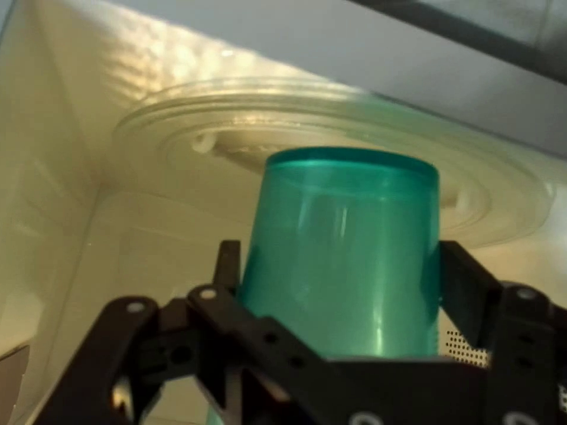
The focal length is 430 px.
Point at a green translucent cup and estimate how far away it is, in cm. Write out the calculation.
Pixel: (342, 272)
Opposite edges: (250, 248), (437, 258)
Size in pixels = √((437 - 250)² + (258 - 248)²) = 187 px
Physical size ≈ 6.7 cm
Depth = focal length × physical size / size in pixels = 430 × 6.7 / 187 = 15.4 cm
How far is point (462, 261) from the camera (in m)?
0.141
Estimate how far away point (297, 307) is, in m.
0.144
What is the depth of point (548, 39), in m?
0.175
